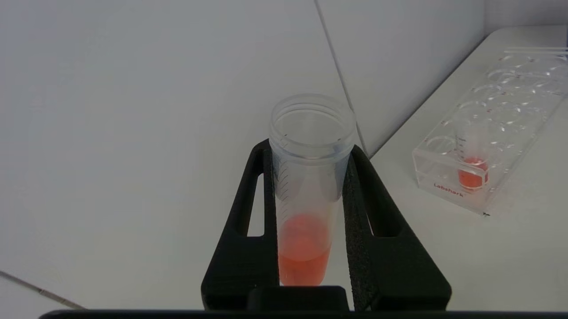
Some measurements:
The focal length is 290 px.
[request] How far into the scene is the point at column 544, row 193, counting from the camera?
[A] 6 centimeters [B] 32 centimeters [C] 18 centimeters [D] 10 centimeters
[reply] B
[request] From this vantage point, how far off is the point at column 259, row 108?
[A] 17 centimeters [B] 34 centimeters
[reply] B
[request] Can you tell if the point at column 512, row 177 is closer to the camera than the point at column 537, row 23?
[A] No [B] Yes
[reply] B
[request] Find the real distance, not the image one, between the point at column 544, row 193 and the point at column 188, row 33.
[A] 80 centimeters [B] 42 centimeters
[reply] B
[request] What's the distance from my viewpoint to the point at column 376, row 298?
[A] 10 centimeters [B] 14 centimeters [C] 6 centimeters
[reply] C
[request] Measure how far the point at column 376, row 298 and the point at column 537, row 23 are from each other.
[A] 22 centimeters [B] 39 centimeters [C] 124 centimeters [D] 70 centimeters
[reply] D
